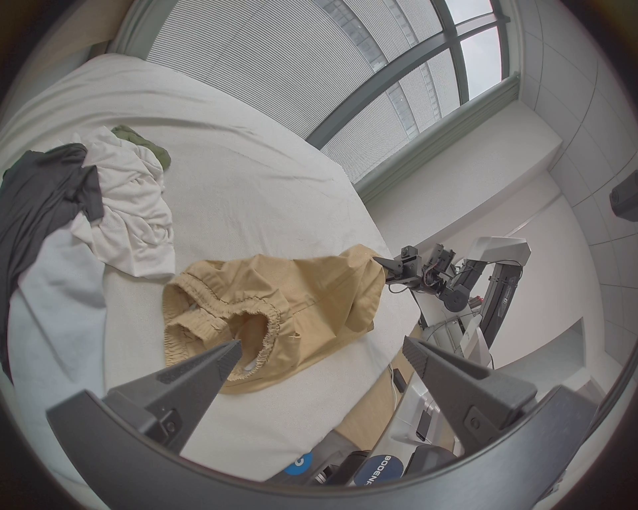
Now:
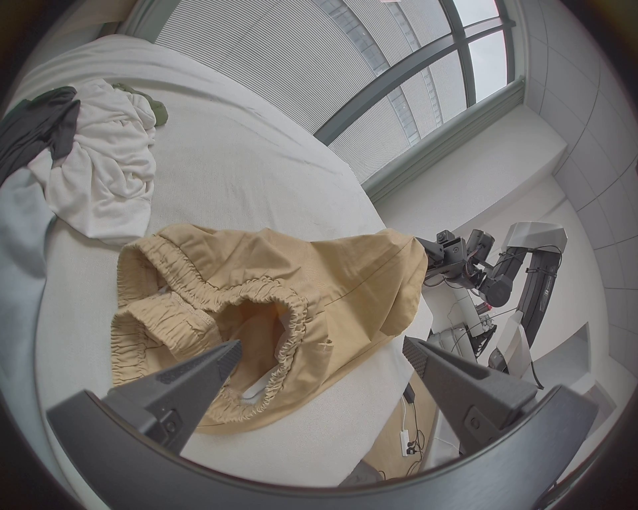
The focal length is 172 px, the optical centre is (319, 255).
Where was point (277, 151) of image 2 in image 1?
[267, 172]
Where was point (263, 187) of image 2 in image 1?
[255, 214]
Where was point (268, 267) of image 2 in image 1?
[257, 290]
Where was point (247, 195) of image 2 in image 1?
[243, 225]
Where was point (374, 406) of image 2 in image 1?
[344, 386]
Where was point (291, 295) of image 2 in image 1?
[270, 309]
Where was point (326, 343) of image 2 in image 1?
[294, 336]
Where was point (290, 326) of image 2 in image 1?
[268, 327]
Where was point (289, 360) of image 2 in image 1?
[269, 344]
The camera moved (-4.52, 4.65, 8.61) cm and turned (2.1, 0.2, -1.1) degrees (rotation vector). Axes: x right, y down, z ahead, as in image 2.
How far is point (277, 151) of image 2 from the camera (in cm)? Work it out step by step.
Same point in image 1: (267, 172)
Lens distortion: too large to triangulate
Depth ≈ 45.4 cm
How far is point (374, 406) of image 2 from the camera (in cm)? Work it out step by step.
Same point in image 1: (344, 386)
Lens distortion: too large to triangulate
Depth ≈ 22.8 cm
